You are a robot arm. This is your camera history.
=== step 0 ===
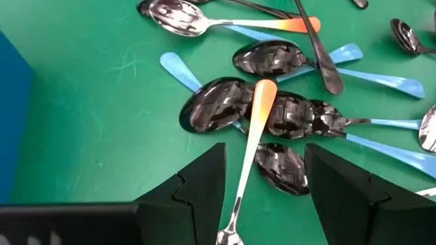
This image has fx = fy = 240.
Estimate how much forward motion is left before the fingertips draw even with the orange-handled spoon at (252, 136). 80 millimetres.
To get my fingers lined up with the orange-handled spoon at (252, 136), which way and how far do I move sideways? Left by 3 millimetres.
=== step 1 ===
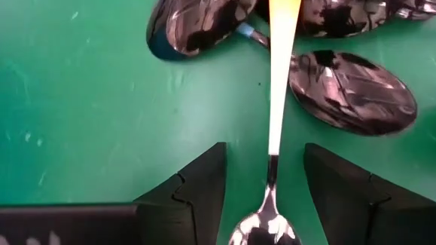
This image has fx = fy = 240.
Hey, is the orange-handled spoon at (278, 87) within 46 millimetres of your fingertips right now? Yes.
